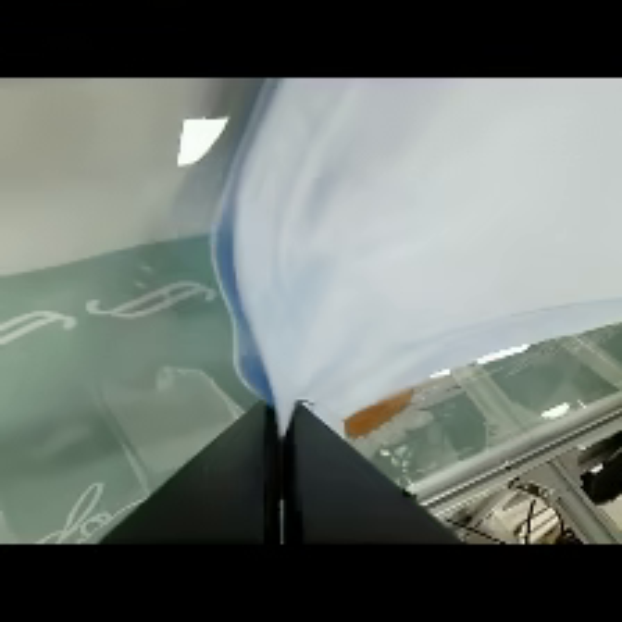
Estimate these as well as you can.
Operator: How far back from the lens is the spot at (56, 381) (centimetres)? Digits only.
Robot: 17.4
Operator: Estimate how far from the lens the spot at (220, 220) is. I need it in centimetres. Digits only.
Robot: 15.5
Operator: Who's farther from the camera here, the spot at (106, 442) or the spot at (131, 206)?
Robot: spot at (106, 442)
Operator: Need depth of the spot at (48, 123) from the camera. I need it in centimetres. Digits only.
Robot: 11.5
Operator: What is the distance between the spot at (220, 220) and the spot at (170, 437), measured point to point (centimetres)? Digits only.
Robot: 10.0
